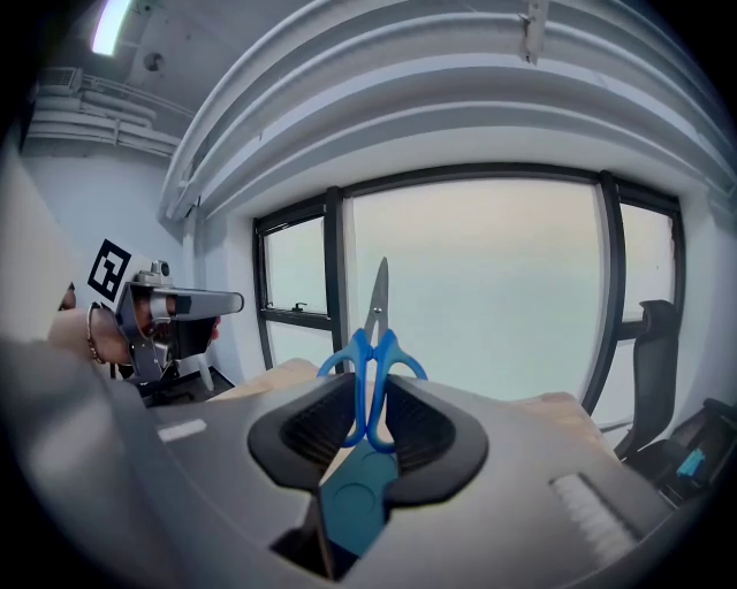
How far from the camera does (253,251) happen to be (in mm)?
1419

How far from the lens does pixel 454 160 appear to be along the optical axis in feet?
2.363

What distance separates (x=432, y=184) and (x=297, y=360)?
127.6 cm

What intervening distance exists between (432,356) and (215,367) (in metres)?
2.587

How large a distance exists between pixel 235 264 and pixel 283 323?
0.680 meters

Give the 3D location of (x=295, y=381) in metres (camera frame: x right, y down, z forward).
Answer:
(-0.350, 0.419, 0.717)

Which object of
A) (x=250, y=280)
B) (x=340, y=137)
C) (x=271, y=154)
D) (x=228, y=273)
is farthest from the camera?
(x=250, y=280)

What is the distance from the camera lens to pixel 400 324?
1.045m

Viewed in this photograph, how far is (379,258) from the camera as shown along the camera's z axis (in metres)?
1.055

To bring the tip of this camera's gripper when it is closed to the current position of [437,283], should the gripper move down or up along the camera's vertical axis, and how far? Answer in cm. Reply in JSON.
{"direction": "up", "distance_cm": 9.5}

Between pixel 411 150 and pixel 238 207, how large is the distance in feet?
4.252

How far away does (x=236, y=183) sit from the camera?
1.078m

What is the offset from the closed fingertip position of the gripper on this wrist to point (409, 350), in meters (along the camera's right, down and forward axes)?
(0.246, 0.316, 0.929)

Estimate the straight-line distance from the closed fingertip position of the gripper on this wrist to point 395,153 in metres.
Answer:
0.926

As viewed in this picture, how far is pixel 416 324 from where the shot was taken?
1.004 m

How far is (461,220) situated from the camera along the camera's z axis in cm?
84.2

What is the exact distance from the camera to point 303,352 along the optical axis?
4.418ft

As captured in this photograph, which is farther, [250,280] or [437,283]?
[250,280]

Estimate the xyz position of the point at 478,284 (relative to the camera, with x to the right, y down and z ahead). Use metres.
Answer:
(0.575, -0.034, 0.844)

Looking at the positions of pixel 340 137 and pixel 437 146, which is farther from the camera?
pixel 340 137

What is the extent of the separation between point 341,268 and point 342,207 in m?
0.404

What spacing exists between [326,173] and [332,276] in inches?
23.97

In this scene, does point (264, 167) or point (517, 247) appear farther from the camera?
point (264, 167)

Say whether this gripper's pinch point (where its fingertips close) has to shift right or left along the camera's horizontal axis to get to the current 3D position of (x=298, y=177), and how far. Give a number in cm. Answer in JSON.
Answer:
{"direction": "left", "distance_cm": 40.2}

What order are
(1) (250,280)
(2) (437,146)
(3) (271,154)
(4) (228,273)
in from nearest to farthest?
(2) (437,146) → (3) (271,154) → (4) (228,273) → (1) (250,280)

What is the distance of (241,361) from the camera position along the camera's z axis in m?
1.303

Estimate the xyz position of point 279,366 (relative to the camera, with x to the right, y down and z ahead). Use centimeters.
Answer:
(-50.2, 41.4, 84.6)
